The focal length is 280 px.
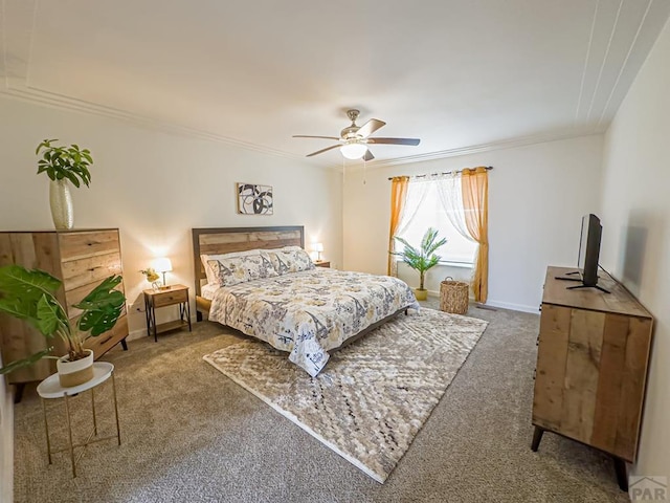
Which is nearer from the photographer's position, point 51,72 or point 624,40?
point 624,40

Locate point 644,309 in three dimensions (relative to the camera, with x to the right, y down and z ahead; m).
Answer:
(1.65, 0.31, 1.49)

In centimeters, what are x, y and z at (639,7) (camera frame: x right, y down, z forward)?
(165, -132, 151)

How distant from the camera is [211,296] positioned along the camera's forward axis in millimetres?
3561

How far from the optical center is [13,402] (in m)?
2.10

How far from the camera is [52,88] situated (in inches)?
97.2

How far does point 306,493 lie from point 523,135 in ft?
15.0

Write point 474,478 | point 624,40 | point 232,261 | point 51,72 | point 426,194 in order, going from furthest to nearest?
1. point 426,194
2. point 232,261
3. point 51,72
4. point 624,40
5. point 474,478

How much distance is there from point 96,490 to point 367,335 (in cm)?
250

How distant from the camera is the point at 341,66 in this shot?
6.93 ft

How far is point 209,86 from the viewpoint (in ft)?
7.98

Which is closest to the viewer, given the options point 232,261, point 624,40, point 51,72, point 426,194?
point 624,40

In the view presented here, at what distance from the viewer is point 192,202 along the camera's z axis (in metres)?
3.78

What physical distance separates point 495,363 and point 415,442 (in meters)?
1.43

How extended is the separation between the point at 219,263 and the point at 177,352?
1146 millimetres

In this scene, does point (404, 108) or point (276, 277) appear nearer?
point (404, 108)

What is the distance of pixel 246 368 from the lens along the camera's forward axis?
2631 millimetres

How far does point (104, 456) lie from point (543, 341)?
8.75ft

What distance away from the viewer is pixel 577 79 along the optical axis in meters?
2.30

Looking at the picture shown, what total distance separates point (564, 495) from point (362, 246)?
189 inches

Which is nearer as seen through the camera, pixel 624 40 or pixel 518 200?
pixel 624 40

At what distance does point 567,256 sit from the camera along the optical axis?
386 cm

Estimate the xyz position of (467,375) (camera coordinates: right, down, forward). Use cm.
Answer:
(119, 111, 251)
